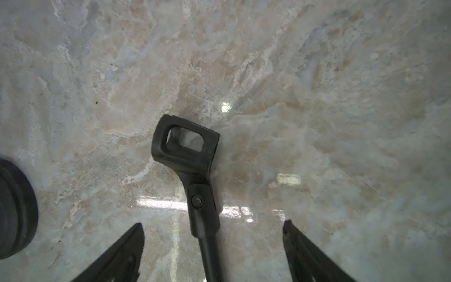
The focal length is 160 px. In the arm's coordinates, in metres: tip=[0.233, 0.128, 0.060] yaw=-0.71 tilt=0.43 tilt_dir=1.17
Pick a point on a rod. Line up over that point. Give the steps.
Rod: at (204, 202)
Where the gripper would land: (224, 195)
Error right in the picture ≈ -0.014 m
Error up in the picture ≈ 0.002 m
Picture right, in the arm's axes = (cos(yaw), sin(yaw)) = (cos(-0.71), sin(-0.71)) = (0.758, -0.652)
Picture up, in the arm's axes = (-sin(yaw), cos(yaw)) = (0.652, 0.758)
Move = error right × picture right + error up × picture up = -0.014 × (0.758, -0.652) + 0.002 × (0.652, 0.758) = (-0.009, 0.011) m
New position = tip + move = (0.233, 0.128) + (-0.009, 0.011) = (0.224, 0.139) m
Length of the move = √((-0.009)² + 0.011²) = 0.014 m
Lined up to begin with (within 0.02 m)? 0.014 < 0.02, so yes
